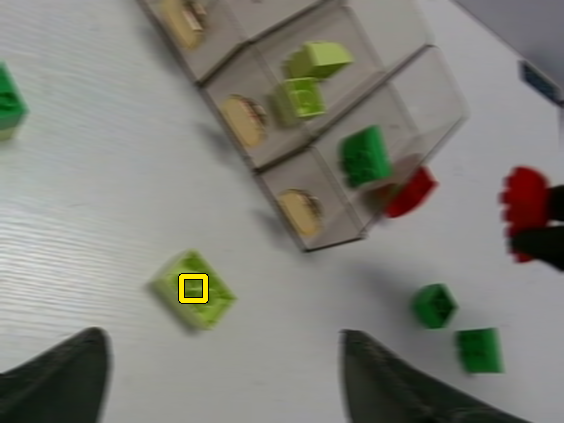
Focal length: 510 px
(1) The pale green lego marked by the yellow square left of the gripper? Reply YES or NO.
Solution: YES
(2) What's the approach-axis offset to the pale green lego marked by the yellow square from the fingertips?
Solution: 12.9 centimeters
